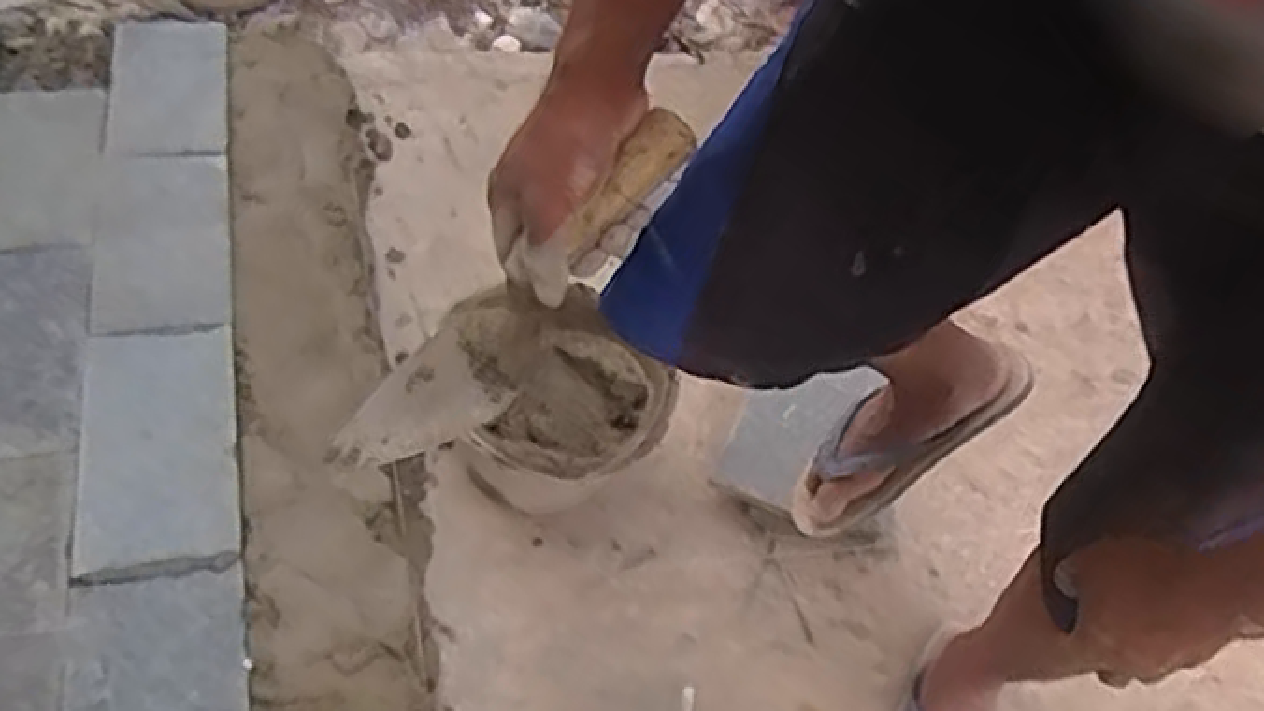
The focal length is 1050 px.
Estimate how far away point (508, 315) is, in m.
0.59
